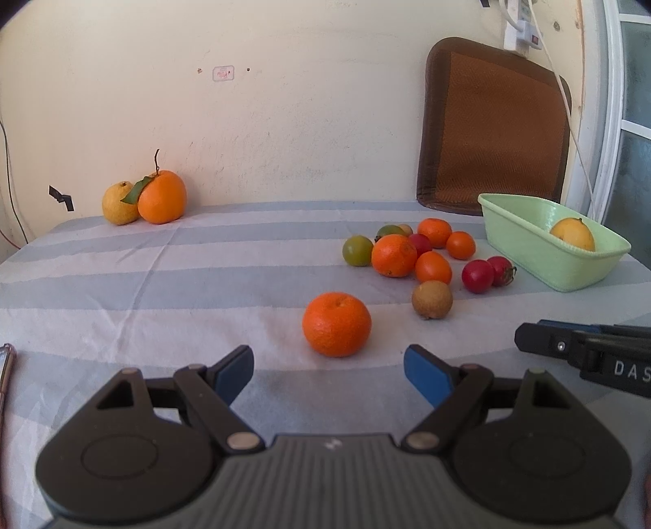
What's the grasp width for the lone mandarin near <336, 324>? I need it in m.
0.042 m
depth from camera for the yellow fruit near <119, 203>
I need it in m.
0.362 m
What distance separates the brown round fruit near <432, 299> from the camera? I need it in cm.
20.3 cm
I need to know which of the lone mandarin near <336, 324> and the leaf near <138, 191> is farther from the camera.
the leaf
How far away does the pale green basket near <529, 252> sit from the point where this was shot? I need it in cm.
26.6 cm
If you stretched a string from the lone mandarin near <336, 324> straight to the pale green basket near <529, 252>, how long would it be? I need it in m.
0.229 m
